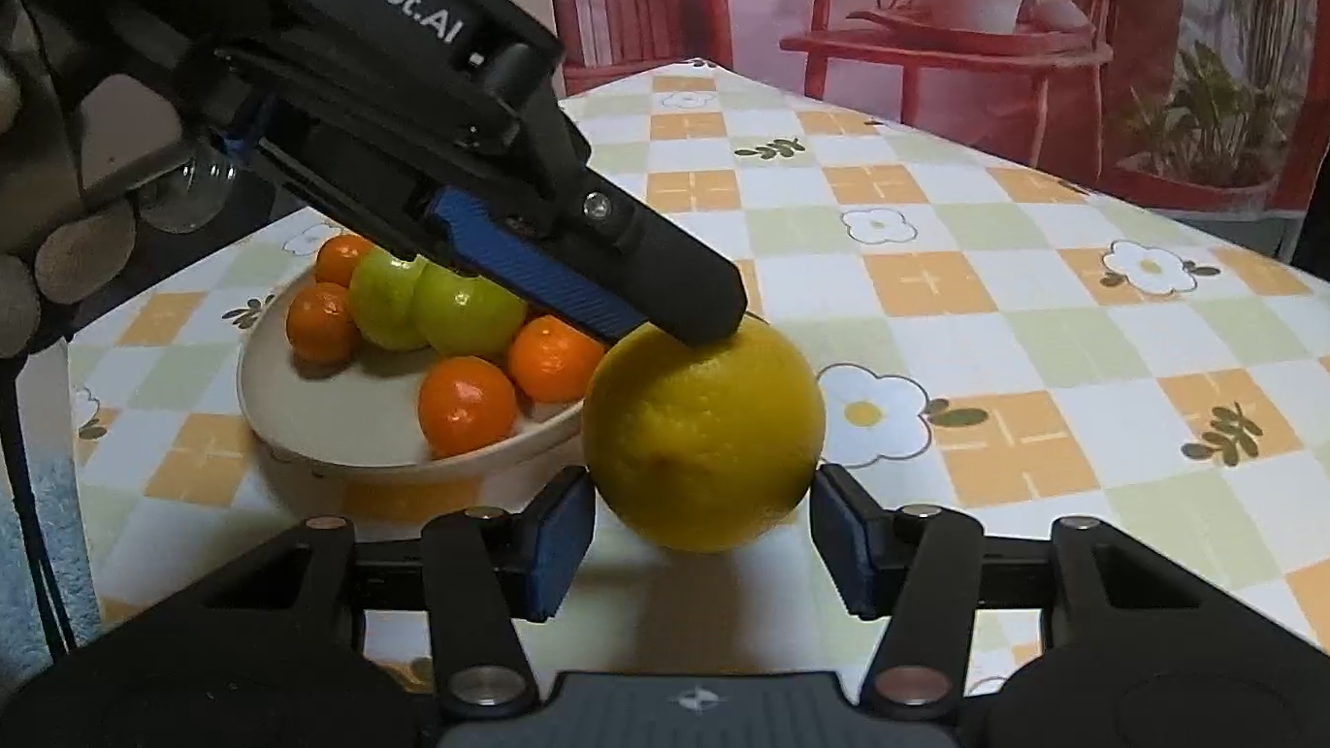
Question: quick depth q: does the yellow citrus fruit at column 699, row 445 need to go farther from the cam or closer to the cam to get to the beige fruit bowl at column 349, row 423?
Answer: farther

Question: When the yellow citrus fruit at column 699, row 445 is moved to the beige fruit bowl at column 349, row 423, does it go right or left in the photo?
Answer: left

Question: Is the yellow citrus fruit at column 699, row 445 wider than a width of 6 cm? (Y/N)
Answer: N

